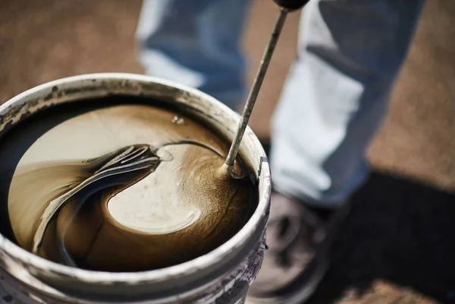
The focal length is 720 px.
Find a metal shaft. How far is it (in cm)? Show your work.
Location: (256, 87)
Edges: (227, 165), (283, 10)
Apparent size = sqrt((283 - 227)^2 + (165 - 10)^2) = 165 px
True size: about 18.0 cm
Depth = focal length * true size / apparent size = 720 * 18.0 / 165 = 78.5 cm
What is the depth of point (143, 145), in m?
0.904
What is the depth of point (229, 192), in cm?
85.7
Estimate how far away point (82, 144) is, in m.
0.887
